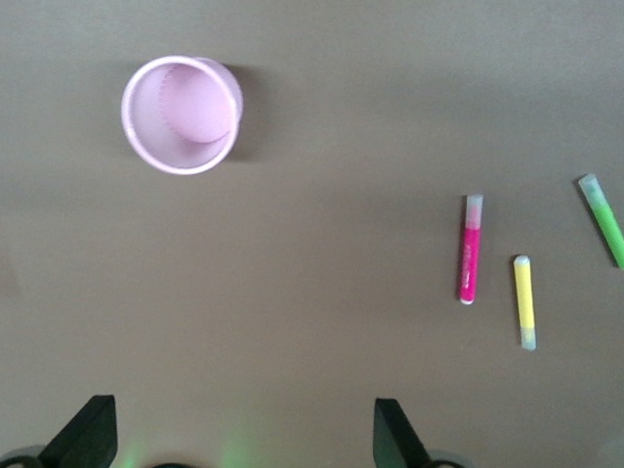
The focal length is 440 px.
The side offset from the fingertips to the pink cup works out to 7.7cm left.
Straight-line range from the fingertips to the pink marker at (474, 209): 39.1cm.
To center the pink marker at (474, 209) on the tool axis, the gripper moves 22.4cm right and 8.8cm up.
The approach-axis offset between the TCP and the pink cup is 27.5cm.
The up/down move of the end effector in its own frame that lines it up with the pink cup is 19.0cm up.
